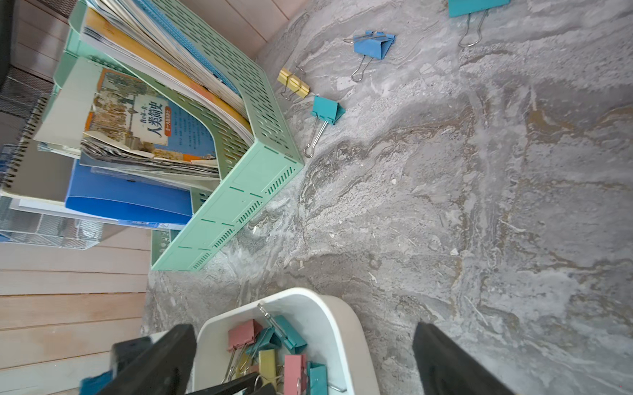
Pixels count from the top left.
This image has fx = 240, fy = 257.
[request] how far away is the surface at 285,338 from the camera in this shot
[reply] The camera is 27.3 centimetres from the surface at 285,338.
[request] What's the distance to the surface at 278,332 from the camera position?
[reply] Close to 27.7 centimetres.
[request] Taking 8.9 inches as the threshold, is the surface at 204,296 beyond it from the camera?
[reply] yep
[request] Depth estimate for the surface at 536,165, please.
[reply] About 19.8 centimetres.
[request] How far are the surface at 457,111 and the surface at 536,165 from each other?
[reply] They're about 7.9 centimetres apart.
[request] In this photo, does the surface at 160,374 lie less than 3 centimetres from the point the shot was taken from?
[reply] nope
